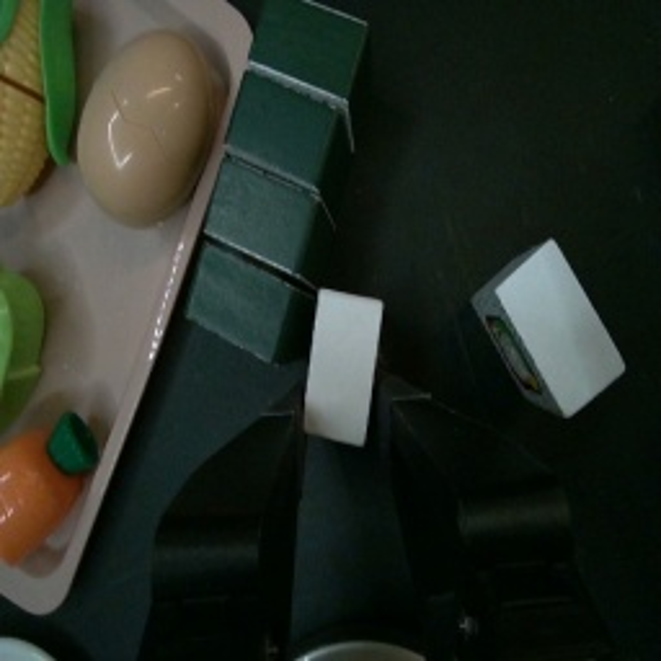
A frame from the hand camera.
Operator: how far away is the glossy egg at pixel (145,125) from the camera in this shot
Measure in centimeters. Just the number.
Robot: 13.9
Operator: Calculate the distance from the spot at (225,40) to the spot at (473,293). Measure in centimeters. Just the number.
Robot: 12.4
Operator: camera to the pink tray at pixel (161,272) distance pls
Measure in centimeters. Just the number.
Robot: 17.5
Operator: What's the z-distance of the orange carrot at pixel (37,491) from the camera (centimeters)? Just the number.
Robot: 15.5
